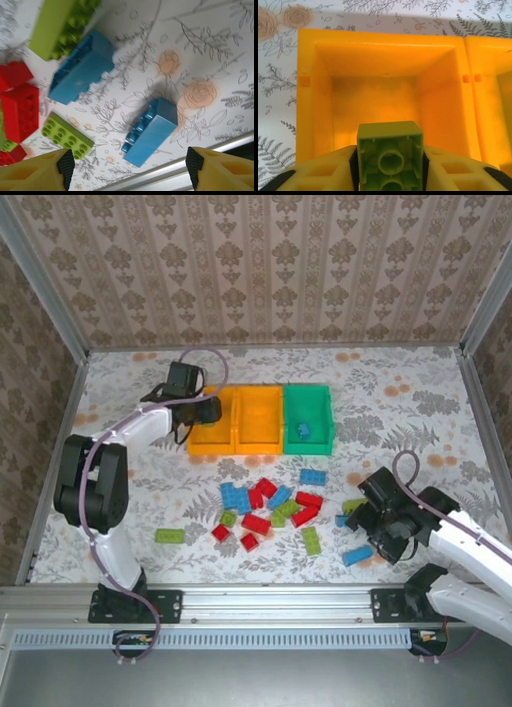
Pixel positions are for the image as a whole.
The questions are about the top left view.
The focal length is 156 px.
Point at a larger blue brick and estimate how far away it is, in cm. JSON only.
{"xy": [81, 73], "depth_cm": 11.8}
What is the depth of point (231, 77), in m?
0.123
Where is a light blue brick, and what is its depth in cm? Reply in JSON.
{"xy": [153, 131], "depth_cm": 12.6}
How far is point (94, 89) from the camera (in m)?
0.160
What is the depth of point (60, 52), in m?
0.125
